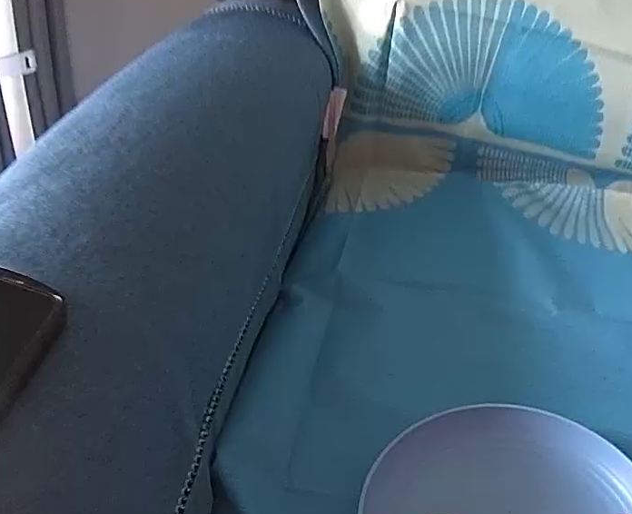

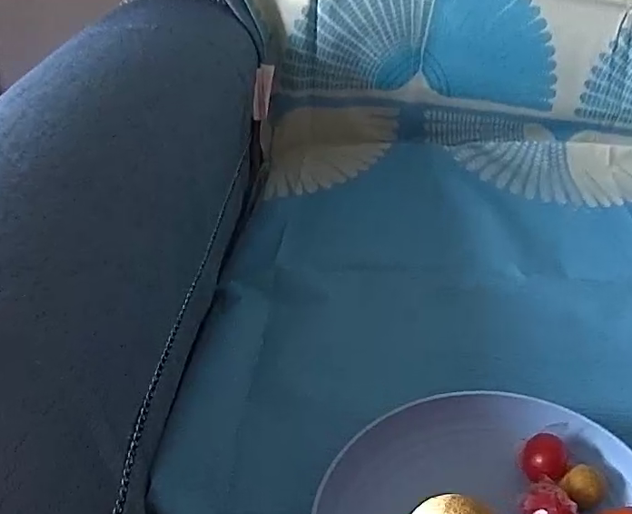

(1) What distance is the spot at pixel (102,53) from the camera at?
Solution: 50.9 cm
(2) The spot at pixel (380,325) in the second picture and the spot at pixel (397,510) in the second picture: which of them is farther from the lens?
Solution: the spot at pixel (380,325) in the second picture
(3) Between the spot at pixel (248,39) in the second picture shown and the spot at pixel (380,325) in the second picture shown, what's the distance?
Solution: 32.5 cm
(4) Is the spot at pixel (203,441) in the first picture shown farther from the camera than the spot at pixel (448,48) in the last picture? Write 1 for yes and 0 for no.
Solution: 0
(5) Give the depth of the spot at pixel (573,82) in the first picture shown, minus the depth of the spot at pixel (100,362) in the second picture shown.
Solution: 32.9 cm
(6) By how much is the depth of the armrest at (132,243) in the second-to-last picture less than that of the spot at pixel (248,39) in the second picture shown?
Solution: 25.9 cm
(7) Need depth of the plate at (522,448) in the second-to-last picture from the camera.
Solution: 42.2 cm
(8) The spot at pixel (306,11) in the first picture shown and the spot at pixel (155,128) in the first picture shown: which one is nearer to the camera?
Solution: the spot at pixel (155,128) in the first picture shown
